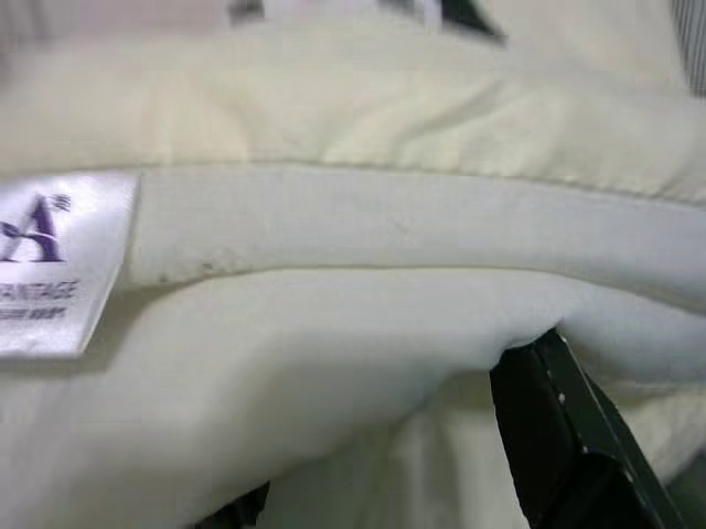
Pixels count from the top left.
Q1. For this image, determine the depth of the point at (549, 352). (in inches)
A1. 3.1

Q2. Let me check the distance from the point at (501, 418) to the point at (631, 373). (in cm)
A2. 3.7

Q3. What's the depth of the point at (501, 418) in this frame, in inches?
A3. 3.2

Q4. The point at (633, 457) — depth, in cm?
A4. 6.6

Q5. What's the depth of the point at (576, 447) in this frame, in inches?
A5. 2.7

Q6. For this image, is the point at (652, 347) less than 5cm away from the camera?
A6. no

